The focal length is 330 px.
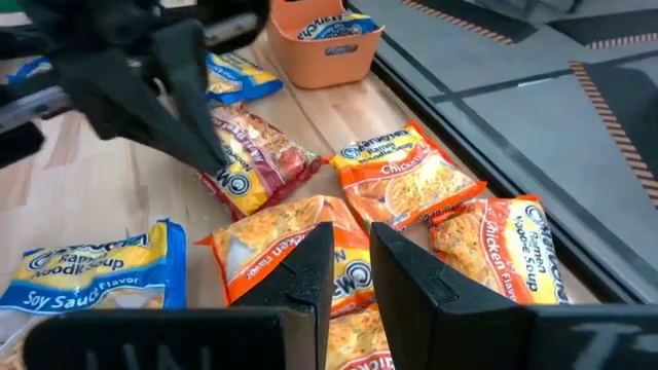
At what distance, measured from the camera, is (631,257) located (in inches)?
50.10

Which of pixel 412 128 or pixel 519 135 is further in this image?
pixel 519 135

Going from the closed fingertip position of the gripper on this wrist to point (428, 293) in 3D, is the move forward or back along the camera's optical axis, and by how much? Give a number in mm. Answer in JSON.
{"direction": "back", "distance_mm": 46}

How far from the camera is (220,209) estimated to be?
1.088 feet

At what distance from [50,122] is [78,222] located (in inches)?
7.15

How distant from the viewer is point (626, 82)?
214.7cm

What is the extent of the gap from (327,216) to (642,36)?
361.5 cm

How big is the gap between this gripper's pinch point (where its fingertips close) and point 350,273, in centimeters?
15.6

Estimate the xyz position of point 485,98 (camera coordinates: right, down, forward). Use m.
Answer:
(0.953, -0.517, 1.988)

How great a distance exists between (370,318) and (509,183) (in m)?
0.219

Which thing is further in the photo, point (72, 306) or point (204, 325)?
point (72, 306)

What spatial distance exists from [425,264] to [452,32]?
2.954m

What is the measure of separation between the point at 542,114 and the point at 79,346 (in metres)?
2.285

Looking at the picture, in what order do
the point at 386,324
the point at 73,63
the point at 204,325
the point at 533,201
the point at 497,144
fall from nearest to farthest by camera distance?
1. the point at 204,325
2. the point at 386,324
3. the point at 73,63
4. the point at 533,201
5. the point at 497,144

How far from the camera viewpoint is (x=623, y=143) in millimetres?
1743

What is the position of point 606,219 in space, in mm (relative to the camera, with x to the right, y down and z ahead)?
(1177, 144, 1394)

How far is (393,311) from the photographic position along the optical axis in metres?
0.083

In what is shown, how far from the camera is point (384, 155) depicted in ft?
1.108

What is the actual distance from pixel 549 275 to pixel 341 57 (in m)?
0.337

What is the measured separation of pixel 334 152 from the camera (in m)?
0.393

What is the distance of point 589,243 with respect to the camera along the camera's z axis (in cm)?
29.9

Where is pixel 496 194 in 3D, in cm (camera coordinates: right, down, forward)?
(18.0, 1.0, 35.3)

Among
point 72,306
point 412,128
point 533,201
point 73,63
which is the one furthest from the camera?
point 412,128

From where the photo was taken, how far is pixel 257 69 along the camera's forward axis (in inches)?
18.43

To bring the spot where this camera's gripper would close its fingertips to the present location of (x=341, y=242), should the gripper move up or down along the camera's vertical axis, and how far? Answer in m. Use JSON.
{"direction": "down", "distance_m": 0.027}

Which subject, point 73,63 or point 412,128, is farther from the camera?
point 412,128

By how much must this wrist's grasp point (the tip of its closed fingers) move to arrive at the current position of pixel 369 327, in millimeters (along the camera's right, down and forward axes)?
(19, 75, 112)
